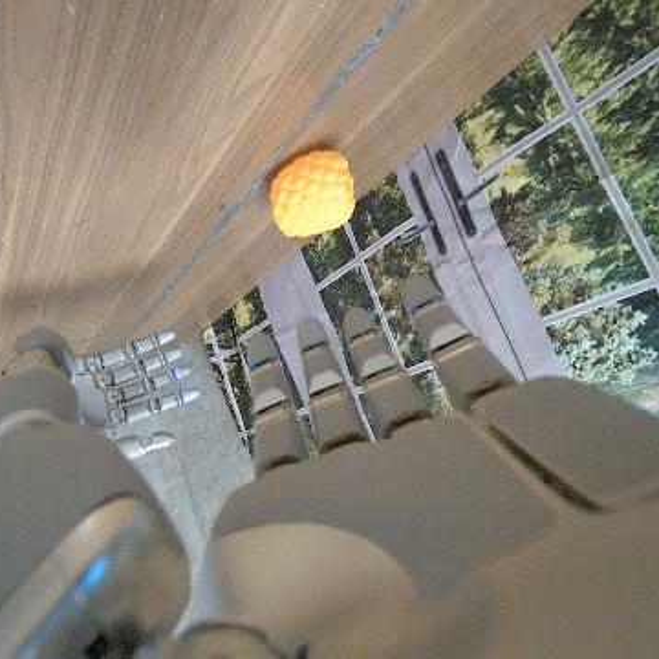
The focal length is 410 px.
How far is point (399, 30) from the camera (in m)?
0.356
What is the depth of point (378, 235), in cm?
67.4
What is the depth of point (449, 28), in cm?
38.1
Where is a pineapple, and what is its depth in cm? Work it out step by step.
Location: (310, 193)
Opposite edges: (272, 207), (354, 180)
Apparent size = √((354 − 272)² + (207 − 180)²) = 86 px
Actual size ≈ 9.5 cm
Depth = focal length × actual size ÷ apparent size = 410 × 9.5 ÷ 86 = 45.3 cm
